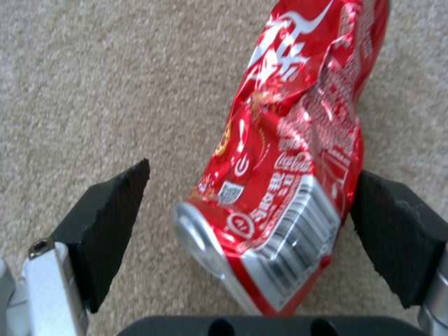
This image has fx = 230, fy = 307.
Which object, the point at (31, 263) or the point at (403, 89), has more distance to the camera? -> the point at (403, 89)
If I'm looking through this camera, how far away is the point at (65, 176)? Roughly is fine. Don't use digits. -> fourteen centimetres
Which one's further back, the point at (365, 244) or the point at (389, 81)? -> the point at (389, 81)
